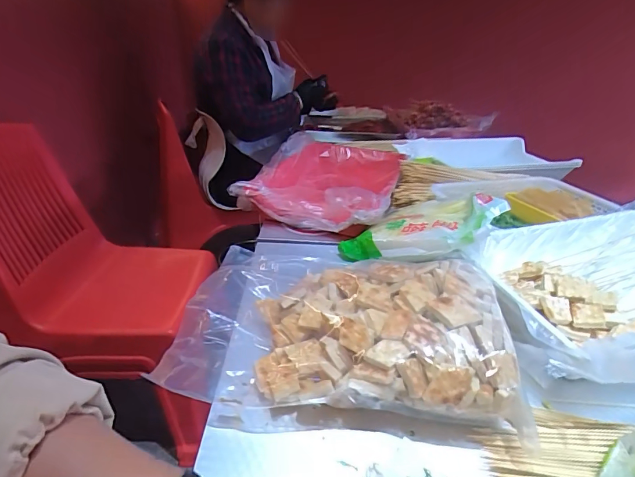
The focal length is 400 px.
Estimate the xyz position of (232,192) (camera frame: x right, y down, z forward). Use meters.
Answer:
(-0.154, -0.083, 0.725)

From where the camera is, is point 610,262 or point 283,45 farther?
point 283,45

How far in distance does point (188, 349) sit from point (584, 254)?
57.8 centimetres

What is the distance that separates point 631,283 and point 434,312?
1.215ft

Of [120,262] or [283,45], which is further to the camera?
[283,45]

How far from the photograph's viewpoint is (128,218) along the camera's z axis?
163.6 centimetres

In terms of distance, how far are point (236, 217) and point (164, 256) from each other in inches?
15.99

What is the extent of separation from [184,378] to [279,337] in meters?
0.107

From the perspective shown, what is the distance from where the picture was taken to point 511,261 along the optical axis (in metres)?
0.606

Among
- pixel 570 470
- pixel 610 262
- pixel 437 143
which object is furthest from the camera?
pixel 437 143

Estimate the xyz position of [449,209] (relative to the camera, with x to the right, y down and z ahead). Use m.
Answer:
(0.214, -0.047, 0.654)

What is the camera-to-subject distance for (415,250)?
1.948 ft

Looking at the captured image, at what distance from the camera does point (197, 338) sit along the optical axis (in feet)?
1.468

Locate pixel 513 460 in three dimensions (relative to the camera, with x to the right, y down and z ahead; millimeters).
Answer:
(178, 201, 366)

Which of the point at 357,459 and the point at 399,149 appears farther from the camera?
the point at 399,149

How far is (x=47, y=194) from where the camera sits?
939 mm

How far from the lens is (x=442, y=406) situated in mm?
361

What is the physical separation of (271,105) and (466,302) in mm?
972

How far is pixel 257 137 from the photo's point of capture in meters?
1.236

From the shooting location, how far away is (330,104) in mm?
1392

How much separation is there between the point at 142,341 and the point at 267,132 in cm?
69.8

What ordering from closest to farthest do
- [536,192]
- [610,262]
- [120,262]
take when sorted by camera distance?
[610,262]
[536,192]
[120,262]

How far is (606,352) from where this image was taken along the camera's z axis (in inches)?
15.11
